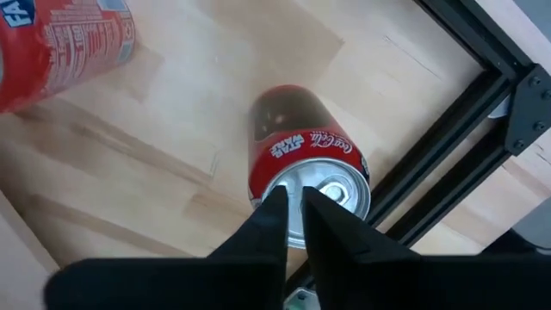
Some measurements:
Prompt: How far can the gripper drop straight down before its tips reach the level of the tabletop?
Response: Approx. 144 mm

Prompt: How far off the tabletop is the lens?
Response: Approx. 232 mm

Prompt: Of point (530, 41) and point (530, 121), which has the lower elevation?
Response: Point (530, 41)

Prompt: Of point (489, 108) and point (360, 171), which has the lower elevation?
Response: Point (489, 108)

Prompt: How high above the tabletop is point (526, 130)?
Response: Approx. 20 mm

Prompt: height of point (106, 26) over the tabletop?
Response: Approx. 53 mm

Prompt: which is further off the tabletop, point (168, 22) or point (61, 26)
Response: Point (61, 26)

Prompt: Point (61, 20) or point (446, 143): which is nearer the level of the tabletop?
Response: Point (446, 143)

